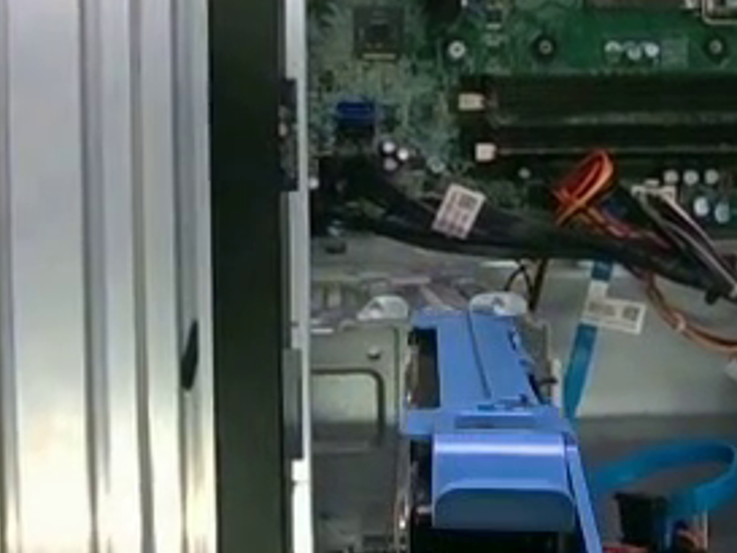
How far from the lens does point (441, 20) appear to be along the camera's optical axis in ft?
1.471

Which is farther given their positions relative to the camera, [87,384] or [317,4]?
[87,384]

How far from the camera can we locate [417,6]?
17.63 inches

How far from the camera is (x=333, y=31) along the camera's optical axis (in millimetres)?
447

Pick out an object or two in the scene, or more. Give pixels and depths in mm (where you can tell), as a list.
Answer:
- loose blue wire (660, 478)
- disk (498, 535): 134 mm

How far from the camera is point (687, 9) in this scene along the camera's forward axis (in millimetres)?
450

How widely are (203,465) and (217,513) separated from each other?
0.594 ft

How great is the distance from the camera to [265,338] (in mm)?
301

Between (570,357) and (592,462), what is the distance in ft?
0.268

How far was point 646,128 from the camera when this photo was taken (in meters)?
0.445

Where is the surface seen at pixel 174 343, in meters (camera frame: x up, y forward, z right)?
(-0.029, 0.476, -0.084)

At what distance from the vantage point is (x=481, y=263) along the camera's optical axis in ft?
1.435

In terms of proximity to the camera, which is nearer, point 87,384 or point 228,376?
point 228,376

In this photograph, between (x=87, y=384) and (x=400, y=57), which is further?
(x=87, y=384)

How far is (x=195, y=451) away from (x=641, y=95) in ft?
0.814

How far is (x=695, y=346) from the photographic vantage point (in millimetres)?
481

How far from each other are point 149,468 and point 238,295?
209 millimetres

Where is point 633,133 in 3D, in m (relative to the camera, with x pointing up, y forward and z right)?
(0.060, 0.444, 0.112)
